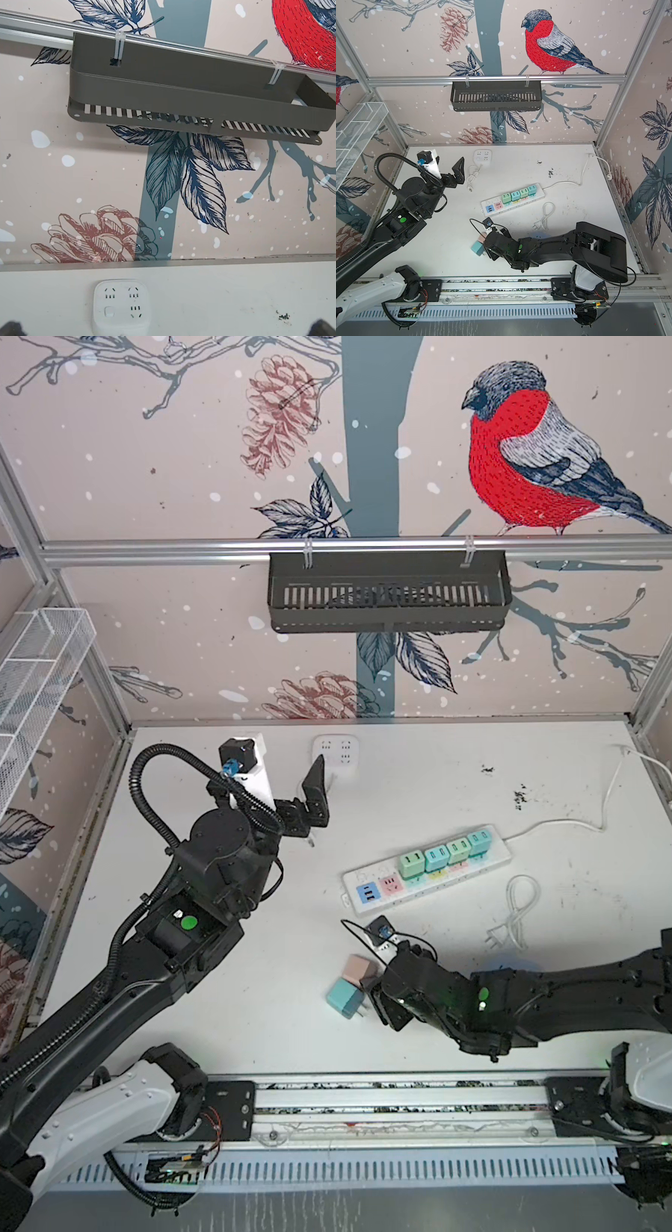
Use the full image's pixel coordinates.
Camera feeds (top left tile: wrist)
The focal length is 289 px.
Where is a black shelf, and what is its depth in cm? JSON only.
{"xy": [198, 97], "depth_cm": 37.2}
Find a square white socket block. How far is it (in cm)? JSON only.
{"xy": [121, 307], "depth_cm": 49.1}
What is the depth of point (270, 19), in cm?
52.7
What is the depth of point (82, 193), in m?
0.58
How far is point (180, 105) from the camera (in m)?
0.38
